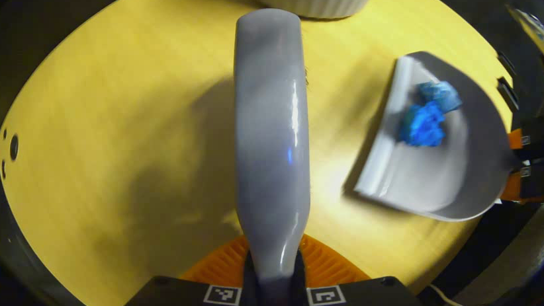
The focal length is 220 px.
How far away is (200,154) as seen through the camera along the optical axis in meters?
0.179

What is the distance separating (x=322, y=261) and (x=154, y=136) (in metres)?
0.177

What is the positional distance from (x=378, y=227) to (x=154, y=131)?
246 mm

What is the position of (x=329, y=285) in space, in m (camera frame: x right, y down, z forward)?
(0.025, 0.068, 0.074)

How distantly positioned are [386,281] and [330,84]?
190 mm

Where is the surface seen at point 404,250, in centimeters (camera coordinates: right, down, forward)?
(15.1, 13.3, 18.7)

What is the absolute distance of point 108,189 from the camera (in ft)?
0.547

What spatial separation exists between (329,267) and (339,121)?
14.6 centimetres

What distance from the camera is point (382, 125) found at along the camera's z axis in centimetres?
18.6

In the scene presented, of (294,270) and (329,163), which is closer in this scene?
(294,270)

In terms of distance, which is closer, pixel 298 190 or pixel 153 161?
pixel 298 190

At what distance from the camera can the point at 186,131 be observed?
0.589ft

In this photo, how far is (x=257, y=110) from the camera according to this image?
8.6 centimetres

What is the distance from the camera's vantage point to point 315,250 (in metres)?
0.108

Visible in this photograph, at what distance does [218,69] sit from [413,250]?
0.319 metres

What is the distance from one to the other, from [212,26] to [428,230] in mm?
378

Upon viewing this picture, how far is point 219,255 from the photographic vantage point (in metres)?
0.104

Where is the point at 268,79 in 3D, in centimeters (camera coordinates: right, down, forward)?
(-0.2, -3.6, 8.6)

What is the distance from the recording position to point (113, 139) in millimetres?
169

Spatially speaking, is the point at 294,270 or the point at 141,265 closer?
the point at 294,270

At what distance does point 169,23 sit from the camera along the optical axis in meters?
0.189
